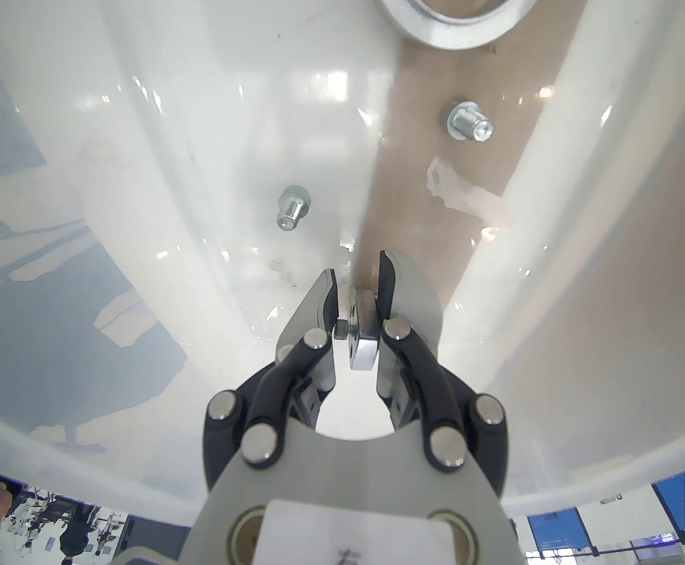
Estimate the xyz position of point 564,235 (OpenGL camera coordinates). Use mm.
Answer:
(113, 17, -136)

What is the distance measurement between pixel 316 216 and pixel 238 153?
0.135ft

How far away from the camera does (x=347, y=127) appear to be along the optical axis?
0.317ft

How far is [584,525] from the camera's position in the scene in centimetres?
261.0

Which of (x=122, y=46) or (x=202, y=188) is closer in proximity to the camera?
(x=122, y=46)

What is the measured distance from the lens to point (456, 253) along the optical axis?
140 mm

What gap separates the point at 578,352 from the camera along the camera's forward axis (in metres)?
0.153

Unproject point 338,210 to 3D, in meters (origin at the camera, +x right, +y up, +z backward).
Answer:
(-0.006, 0.026, -0.119)

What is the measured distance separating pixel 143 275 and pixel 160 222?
0.041 m

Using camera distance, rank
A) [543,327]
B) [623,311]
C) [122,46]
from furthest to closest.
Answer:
[543,327] > [623,311] > [122,46]

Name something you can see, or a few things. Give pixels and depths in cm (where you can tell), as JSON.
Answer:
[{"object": "square flange", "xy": [360, 334], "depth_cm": 11.1}, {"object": "brown cardboard strip", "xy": [423, 176], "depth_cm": 11.1}, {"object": "metal ring", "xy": [448, 27]}]

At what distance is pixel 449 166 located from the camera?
0.109 m

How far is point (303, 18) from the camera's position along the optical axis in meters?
0.075

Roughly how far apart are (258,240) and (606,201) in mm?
174

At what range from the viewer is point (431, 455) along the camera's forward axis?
0.055 m

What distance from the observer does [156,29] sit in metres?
0.072

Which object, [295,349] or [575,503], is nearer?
[295,349]

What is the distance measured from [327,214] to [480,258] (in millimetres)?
89
